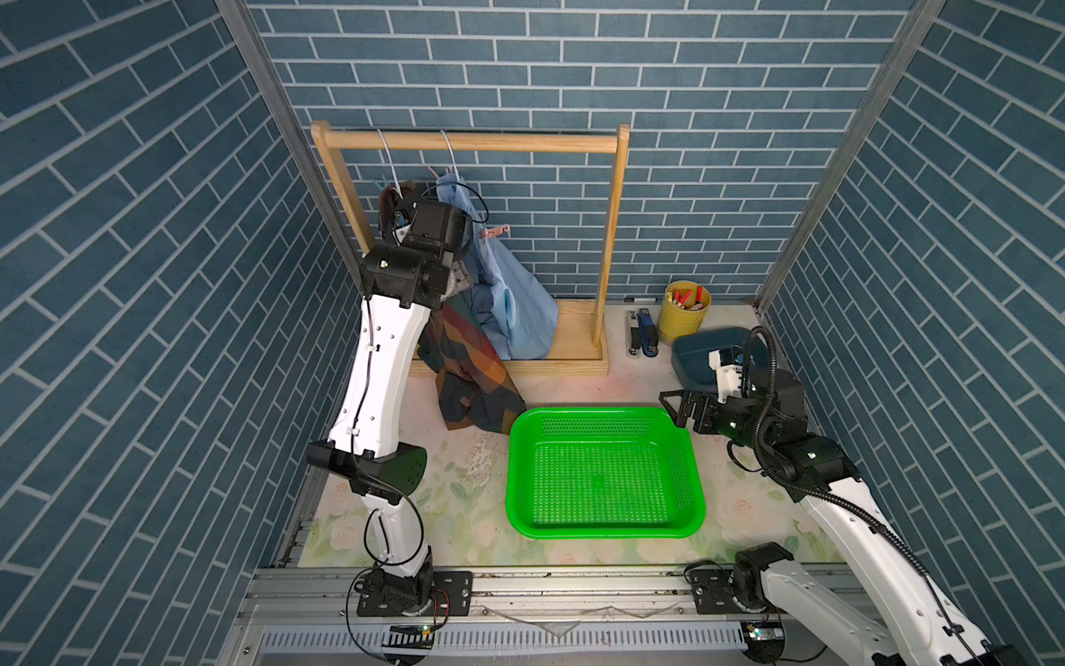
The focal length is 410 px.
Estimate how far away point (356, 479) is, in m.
0.515
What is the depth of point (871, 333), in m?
0.849
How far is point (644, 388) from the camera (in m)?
1.053
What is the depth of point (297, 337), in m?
0.901
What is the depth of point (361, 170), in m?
0.952
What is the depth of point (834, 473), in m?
0.502
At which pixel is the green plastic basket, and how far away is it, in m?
(573, 473), 0.899 m
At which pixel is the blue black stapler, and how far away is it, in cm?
(648, 329), 113.0 cm
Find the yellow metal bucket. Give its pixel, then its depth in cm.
(686, 301), 109.1 cm
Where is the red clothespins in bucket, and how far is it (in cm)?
(683, 301), 108.5 cm
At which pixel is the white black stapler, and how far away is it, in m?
(635, 331), 1.126 m
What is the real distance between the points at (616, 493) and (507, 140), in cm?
72.4
